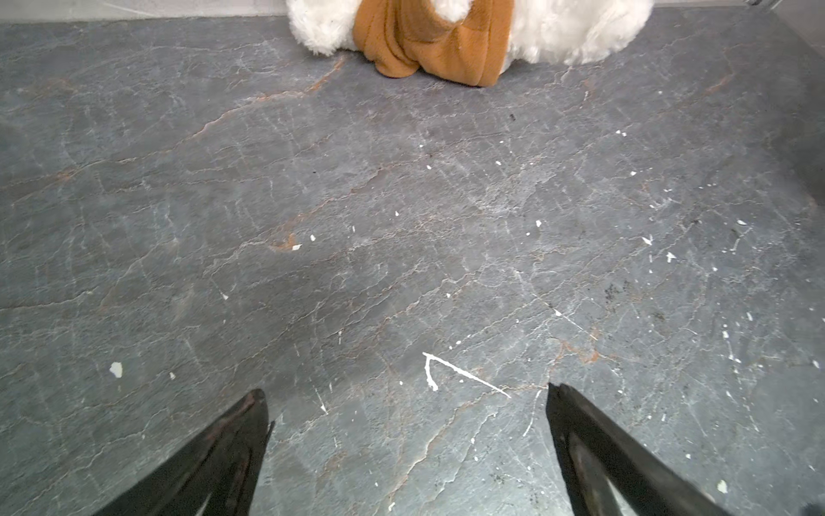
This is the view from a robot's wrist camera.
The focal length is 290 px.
where's the teddy bear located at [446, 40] from the tool tip, lateral vertical and depth -> Right by 3.4 centimetres, up by 12.4 centimetres, forward by 24.3 centimetres
